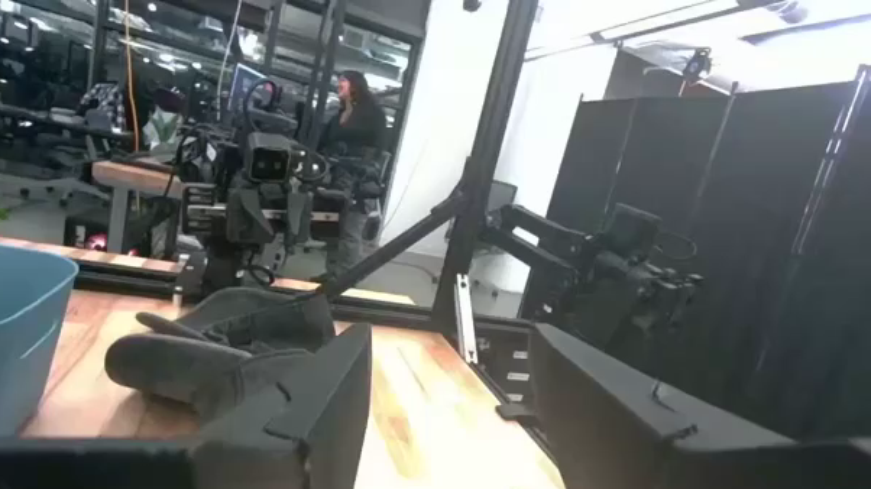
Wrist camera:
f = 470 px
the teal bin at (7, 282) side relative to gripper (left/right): Left.
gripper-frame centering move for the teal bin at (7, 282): 14in left and 4in down.
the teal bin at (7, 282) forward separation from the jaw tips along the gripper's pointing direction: 10in.
